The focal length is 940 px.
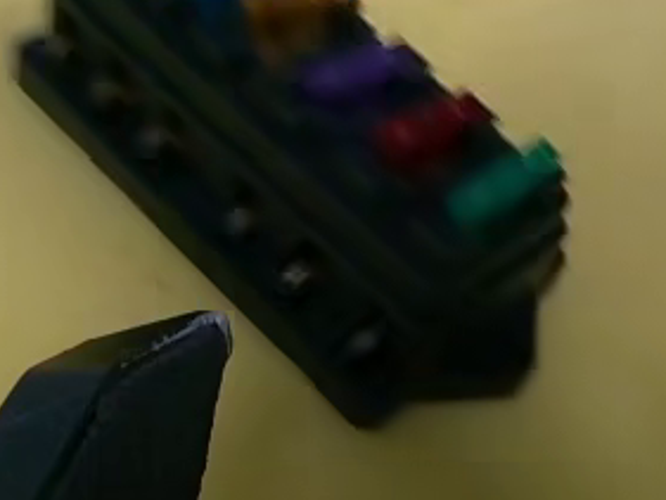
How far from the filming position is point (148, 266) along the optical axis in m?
0.176

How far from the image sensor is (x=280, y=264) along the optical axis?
0.164 m

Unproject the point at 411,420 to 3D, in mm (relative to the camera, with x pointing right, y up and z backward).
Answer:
(13, -29, -157)

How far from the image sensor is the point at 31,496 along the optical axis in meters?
0.065

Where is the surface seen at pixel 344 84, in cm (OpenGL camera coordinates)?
(0.2, 2.8, -15.8)

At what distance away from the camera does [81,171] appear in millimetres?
189

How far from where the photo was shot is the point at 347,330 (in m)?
0.156

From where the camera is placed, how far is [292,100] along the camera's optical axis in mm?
157

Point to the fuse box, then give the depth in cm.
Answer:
(297,190), 15.6 cm

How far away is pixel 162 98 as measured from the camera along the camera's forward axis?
170 millimetres

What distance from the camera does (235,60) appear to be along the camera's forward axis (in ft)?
0.526
